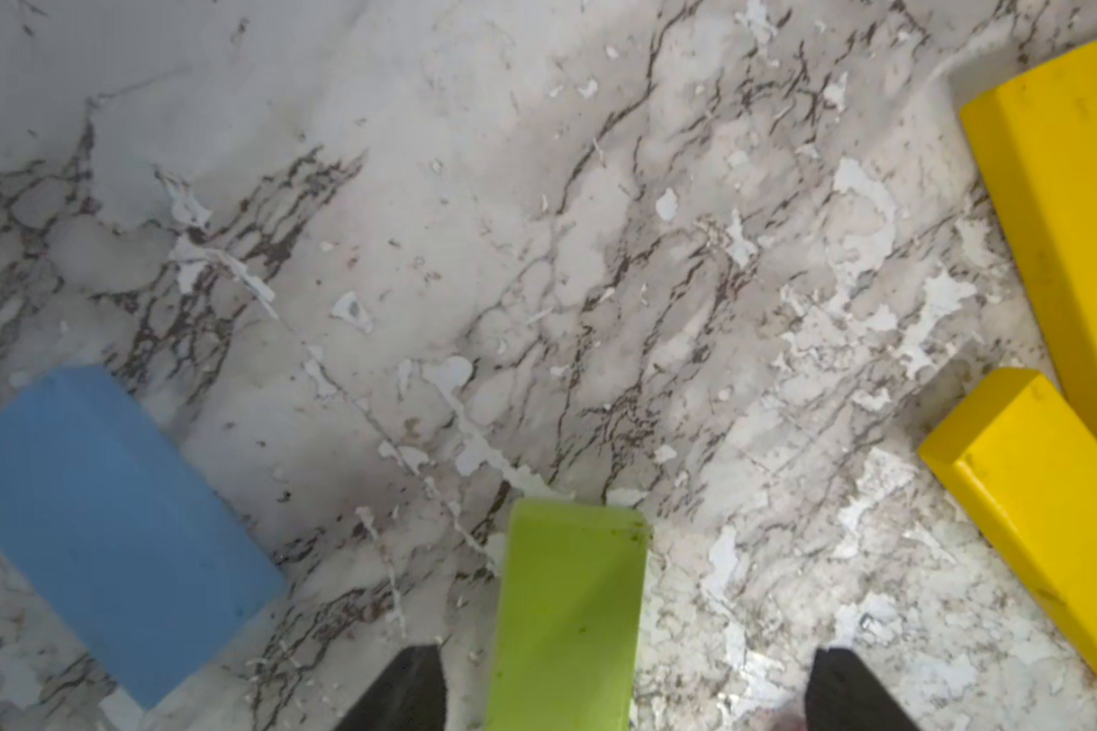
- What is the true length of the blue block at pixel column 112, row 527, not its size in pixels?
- It measures roughly 6.1 cm.
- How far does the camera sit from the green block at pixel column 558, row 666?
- 12.6 cm, roughly.
